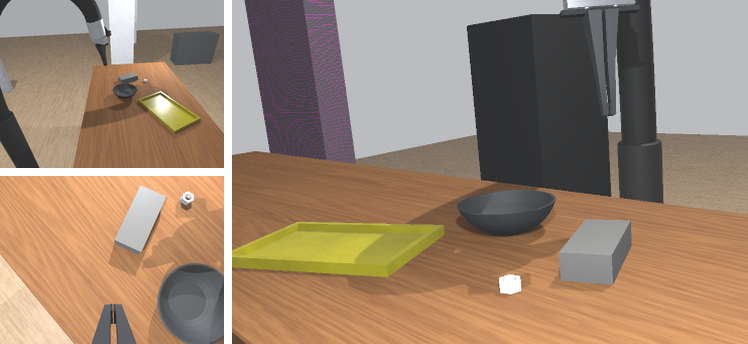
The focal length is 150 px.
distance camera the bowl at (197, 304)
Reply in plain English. By my estimate, the bowl at (197, 304) is 0.262 m from the camera.
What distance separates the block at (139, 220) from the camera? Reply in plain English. The scene depth at the block at (139, 220) is 0.255 m.
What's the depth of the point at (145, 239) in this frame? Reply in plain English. The photo places the point at (145, 239) at a depth of 0.251 m.
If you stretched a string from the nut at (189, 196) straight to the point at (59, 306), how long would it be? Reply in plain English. From the nut at (189, 196) to the point at (59, 306) it is 0.310 m.
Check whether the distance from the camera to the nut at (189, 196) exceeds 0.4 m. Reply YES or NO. NO
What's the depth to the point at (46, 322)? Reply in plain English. The photo places the point at (46, 322) at a depth of 0.838 m.
